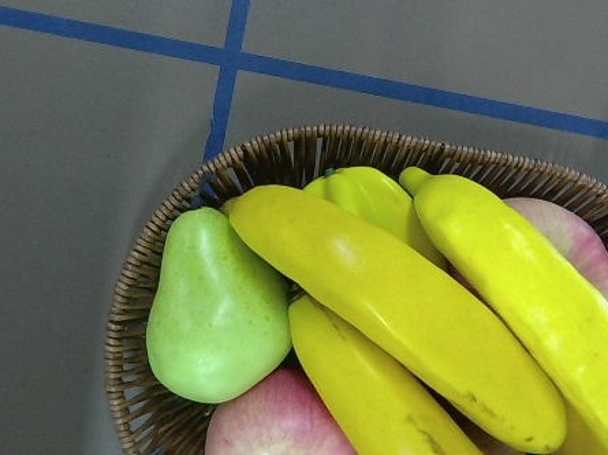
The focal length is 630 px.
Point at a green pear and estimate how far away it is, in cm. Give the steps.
Pixel: (217, 308)
Edges: (203, 402), (240, 239)
Span in pixels = sqrt((240 - 203)**2 + (402 - 239)**2) = 167 px
Actual span ~ 7.6 cm
Distance = focal length * actual span / span in pixels = 630 * 7.6 / 167 = 28.7 cm
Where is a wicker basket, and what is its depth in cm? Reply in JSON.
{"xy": [148, 425], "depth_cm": 32.1}
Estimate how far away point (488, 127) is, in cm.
36.9
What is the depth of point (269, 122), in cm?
36.2
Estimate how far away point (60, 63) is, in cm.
35.4
